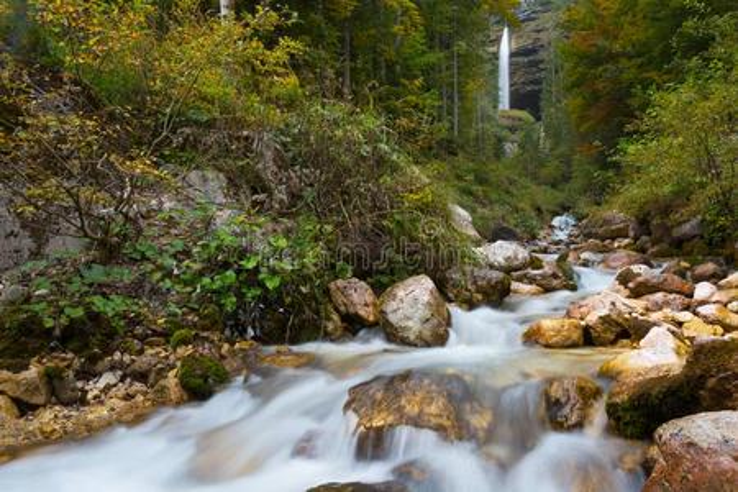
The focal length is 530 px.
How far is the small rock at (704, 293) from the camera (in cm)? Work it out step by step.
Opposite edges: (693, 291), (717, 291)
Physical span ≈ 28.2 cm
Apparent span = 717 - 693 = 24 px
Distance from the camera = focal length × physical span / apparent span = 530 × 28.2 / 24 = 622.8 cm
